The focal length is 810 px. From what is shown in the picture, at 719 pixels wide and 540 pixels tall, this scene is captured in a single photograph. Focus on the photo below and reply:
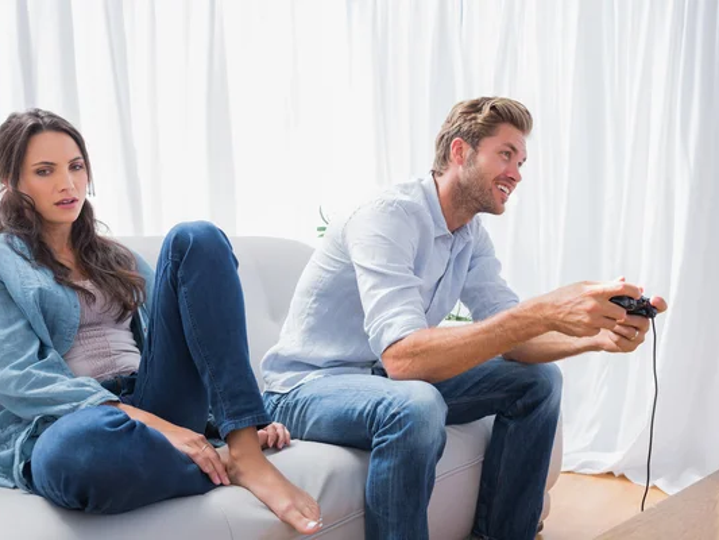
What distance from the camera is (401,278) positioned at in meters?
1.64

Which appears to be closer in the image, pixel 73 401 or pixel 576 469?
pixel 73 401

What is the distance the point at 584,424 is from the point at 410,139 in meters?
1.36

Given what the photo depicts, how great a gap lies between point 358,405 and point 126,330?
21.2 inches

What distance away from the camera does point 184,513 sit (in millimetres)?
1259

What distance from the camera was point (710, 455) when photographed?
8.76ft

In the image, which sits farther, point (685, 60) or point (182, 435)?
point (685, 60)

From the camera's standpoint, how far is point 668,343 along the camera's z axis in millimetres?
2714

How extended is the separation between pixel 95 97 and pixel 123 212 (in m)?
0.35

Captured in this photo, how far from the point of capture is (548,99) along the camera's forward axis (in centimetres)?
309

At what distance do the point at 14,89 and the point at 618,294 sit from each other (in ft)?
5.50

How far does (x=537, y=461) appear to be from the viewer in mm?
1820

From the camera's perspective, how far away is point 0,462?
54.8 inches

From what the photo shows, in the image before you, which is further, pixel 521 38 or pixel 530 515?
pixel 521 38

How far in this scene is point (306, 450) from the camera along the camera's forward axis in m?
1.55

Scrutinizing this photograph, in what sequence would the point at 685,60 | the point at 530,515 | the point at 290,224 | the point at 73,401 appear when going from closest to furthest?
the point at 73,401, the point at 530,515, the point at 685,60, the point at 290,224

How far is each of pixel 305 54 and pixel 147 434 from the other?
245 cm

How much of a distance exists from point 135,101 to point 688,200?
1830mm

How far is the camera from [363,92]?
11.7 feet

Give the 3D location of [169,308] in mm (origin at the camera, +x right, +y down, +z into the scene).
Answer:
(-348, 70, 1477)

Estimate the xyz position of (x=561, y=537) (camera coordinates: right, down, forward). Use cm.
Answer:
(54, 72, 217)

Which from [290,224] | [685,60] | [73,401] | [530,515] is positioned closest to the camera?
[73,401]

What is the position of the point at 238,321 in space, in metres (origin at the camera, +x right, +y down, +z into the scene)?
(-0.22, 0.09, 1.48)
